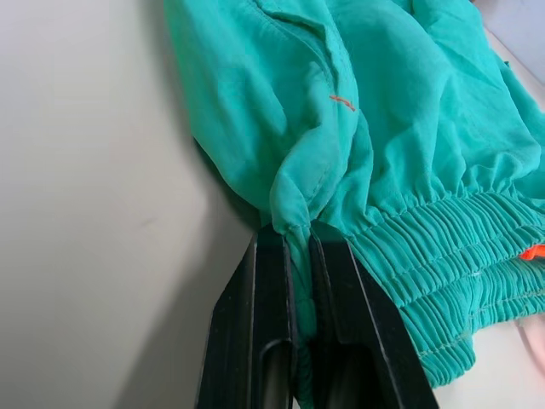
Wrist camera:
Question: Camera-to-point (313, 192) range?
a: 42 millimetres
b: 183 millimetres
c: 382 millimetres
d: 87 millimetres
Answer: d

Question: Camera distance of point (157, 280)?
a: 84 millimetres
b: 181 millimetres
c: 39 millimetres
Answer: a

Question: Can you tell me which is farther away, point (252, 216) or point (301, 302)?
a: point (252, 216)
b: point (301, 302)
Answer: a

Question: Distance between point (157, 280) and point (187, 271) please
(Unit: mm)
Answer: 8 millimetres

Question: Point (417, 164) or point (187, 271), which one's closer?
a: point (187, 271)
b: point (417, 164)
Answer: a

